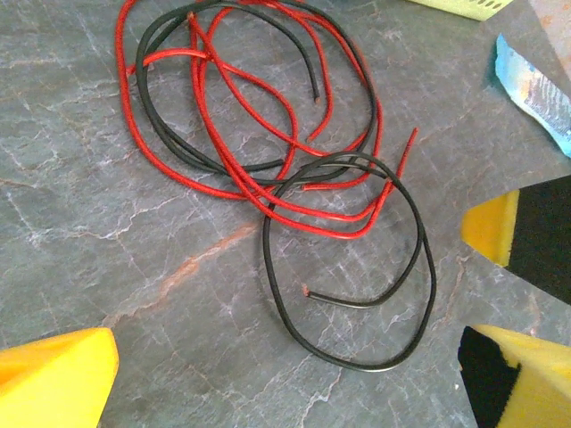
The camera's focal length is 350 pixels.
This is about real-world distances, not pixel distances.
The point at 418,208 lies at a distance from the point at 24,191 of about 217 mm.
From the point at 203,98 to the point at 206,386 it is 132 mm.
For the point at 24,191 versus the point at 546,322, the deeper object is the point at 546,322.
The z-distance from the camera to the point at 203,98 is 175 mm.
Taking depth into account, the point at 370,387 and the point at 546,322 are 182 mm apart.
From the lens, the point at 418,208 is about 237 mm away.
